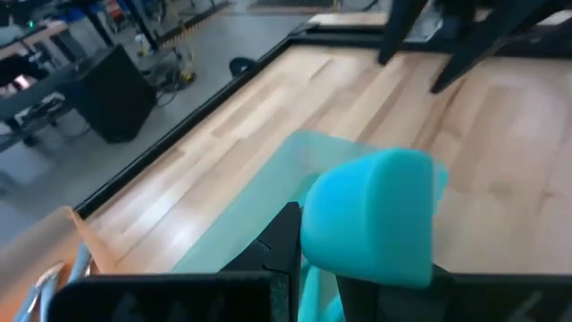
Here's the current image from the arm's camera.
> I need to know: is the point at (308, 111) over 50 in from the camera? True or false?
False.
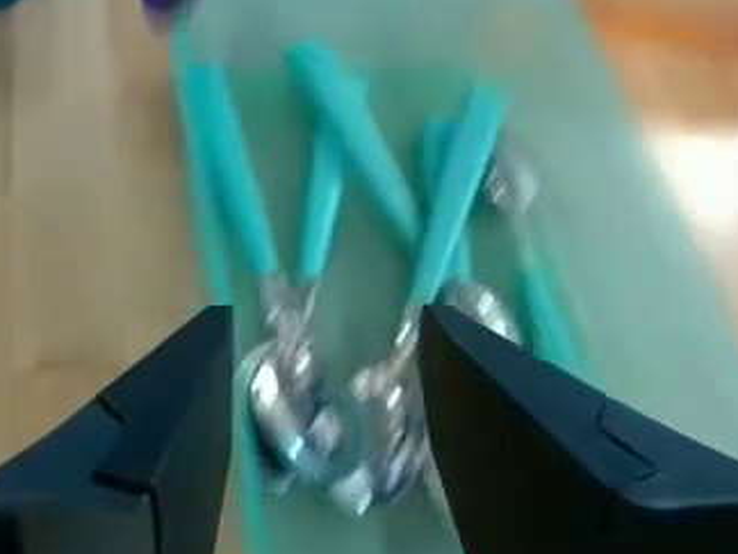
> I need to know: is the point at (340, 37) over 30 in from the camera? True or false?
False.
